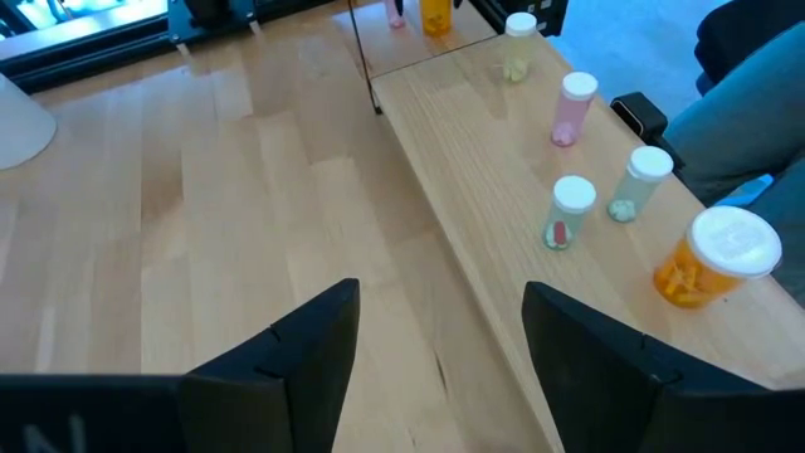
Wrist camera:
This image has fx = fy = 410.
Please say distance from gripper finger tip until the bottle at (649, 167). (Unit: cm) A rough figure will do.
Approx. 23 cm
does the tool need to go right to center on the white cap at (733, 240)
Yes
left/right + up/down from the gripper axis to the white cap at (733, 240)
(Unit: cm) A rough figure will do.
Right 18 cm; down 3 cm
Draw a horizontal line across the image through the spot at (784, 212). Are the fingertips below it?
Yes
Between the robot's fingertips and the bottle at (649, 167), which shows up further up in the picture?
The bottle at (649, 167)
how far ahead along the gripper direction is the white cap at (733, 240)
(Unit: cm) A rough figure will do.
Approx. 12 cm
